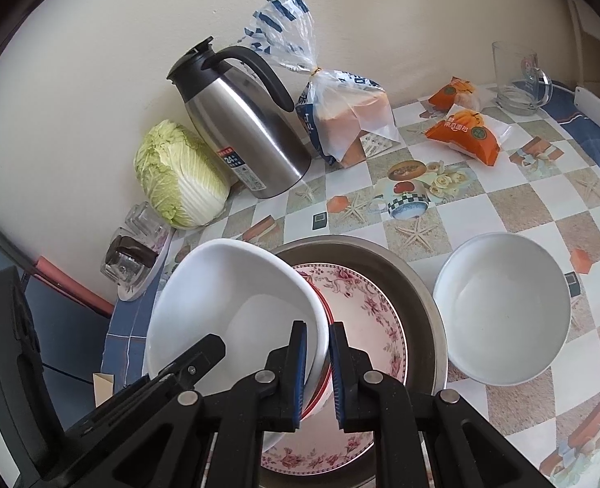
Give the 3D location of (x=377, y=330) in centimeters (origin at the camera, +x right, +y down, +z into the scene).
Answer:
(5.9, 6.6, 17.8)

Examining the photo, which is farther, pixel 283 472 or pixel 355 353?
pixel 283 472

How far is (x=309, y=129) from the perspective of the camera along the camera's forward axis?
32.0 centimetres

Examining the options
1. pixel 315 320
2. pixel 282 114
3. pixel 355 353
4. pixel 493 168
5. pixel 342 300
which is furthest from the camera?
pixel 282 114

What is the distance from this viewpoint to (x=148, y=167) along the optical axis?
1.117 ft

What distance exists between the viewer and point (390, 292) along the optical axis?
174 mm

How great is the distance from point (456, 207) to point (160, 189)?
0.430 metres

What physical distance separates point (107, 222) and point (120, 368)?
50.6 centimetres

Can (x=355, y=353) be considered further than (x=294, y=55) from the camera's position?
No

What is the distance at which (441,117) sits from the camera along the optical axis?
32.5cm

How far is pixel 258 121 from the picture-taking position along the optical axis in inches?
12.98

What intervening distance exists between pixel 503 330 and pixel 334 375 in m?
0.173

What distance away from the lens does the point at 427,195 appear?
0.264 m

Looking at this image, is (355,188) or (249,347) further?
(355,188)

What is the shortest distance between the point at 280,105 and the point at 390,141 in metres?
0.162

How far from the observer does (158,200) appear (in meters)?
0.384

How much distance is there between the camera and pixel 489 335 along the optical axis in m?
0.153

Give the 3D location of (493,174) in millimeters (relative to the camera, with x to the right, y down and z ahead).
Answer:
(232, -89, 229)

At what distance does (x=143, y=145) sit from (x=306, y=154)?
0.942ft

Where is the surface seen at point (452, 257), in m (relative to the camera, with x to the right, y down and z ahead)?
(0.113, 0.009, 0.161)

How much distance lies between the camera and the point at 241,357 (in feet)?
0.529

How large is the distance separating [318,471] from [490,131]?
1.270 ft

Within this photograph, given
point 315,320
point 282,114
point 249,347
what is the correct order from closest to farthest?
1. point 315,320
2. point 249,347
3. point 282,114
